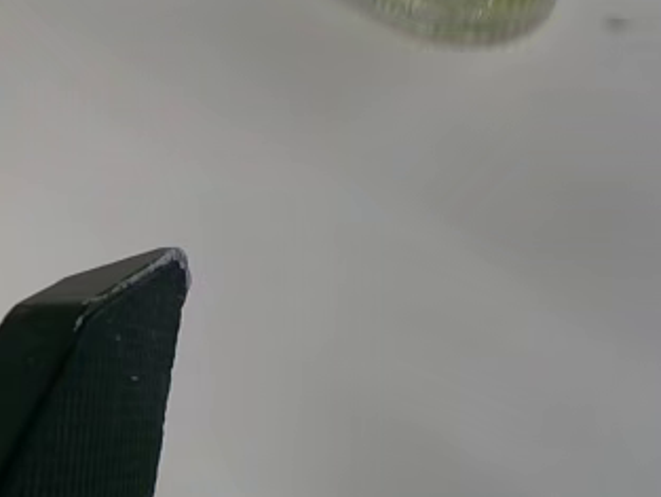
Relative to the camera, the surface at (440,108) sits at a depth of 24.3 cm.
Relative to the camera, the surface at (649,72) sits at a depth of 25.2 cm.
Relative to the camera, the surface at (366,77) sits at a depth of 25.0 cm.
Relative to the camera, the surface at (100,462) sits at a depth of 7.7 cm.
Relative to the camera, the surface at (376,28) sits at a depth of 26.4 cm.
Relative to the camera, the surface at (636,79) sits at a depth of 25.0 cm.
